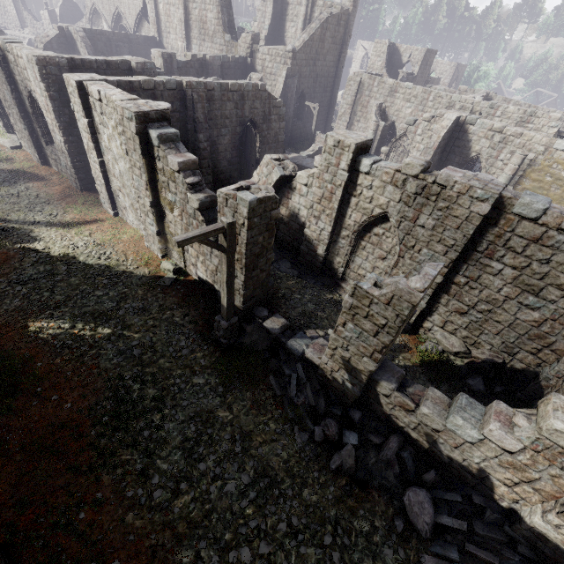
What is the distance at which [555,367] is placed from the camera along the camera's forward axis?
873 cm

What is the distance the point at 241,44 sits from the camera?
89.9 ft

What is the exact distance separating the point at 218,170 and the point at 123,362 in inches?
557

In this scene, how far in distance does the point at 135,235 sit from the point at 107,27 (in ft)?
134

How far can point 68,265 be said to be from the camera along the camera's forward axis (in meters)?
11.6

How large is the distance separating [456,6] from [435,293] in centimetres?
10928

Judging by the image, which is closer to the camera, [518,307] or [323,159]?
[518,307]

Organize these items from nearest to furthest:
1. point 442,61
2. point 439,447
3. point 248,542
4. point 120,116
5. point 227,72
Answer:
point 248,542, point 439,447, point 120,116, point 227,72, point 442,61

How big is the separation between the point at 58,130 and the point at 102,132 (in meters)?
4.79

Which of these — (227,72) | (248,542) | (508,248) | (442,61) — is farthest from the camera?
(442,61)

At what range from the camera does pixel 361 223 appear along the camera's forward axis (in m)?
11.4

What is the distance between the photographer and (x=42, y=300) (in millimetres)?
10055

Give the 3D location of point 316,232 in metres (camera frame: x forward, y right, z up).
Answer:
(12.66, 1.56, 2.23)

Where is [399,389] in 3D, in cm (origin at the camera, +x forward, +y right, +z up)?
(739, 308, -283)

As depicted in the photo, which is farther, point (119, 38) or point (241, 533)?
point (119, 38)

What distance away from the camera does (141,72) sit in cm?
1605

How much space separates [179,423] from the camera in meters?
7.59

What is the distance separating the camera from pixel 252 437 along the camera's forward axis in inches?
300

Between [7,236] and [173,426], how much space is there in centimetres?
1204

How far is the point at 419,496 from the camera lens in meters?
6.72

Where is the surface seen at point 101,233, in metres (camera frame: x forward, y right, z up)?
(13.59, -8.68, 2.36)

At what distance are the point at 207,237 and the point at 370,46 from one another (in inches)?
2547

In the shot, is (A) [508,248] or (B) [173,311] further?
(B) [173,311]
